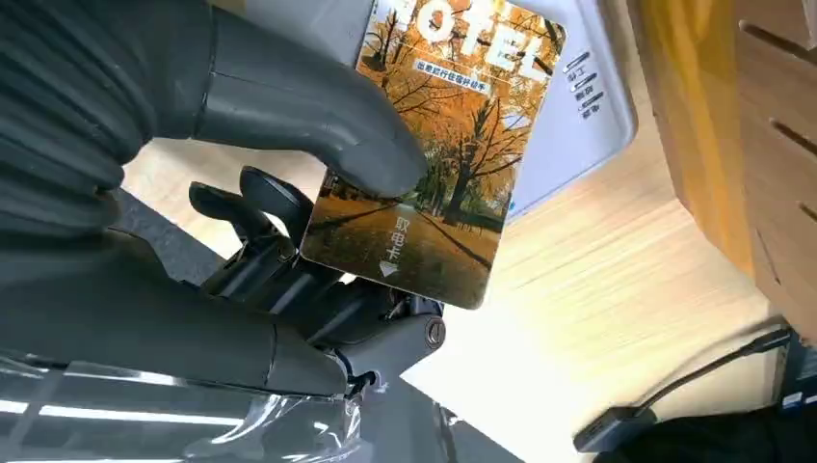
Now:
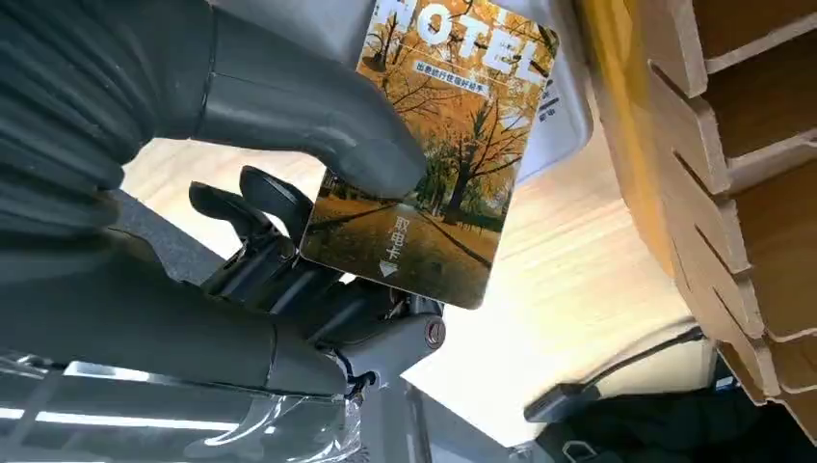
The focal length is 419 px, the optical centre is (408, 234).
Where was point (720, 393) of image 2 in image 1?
[788, 411]
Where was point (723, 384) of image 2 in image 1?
[790, 401]
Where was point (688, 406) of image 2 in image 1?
[755, 428]
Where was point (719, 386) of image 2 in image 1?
[786, 404]
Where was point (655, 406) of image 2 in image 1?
[717, 429]
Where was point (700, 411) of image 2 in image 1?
[770, 433]
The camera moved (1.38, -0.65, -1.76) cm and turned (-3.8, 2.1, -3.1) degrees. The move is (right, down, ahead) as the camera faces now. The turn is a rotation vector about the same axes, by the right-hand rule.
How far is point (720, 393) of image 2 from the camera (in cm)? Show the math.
Same point in image 1: (788, 411)
Lens distortion: small
Corrected for the turn = (788, 411) rotated by (3.8, -2.1, 3.1) degrees = (743, 393)
Shift in x = 743 - 720 = 23 px
Pixels from centre = 743 - 408 = 335 px
Depth = (focal length * move right - pixels from centre * move ahead) / shift = (419 * 1.38 - 335 * (-1.76)) / 23 = (578.22 - (-589.6)) / 23 = 1167.82 / 23 = 50.8 cm
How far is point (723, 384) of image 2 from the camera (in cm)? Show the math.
Same point in image 1: (790, 401)
Lens distortion: small
Corrected for the turn = (790, 401) rotated by (3.8, -2.1, 3.1) degrees = (746, 384)
Shift in x = 746 - 723 = 23 px
Pixels from centre = 746 - 408 = 338 px
Depth = (focal length * move right - pixels from centre * move ahead) / shift = (419 * 1.38 - 338 * (-1.76)) / 23 = (578.22 - (-594.88)) / 23 = 1173.1 / 23 = 51.0 cm
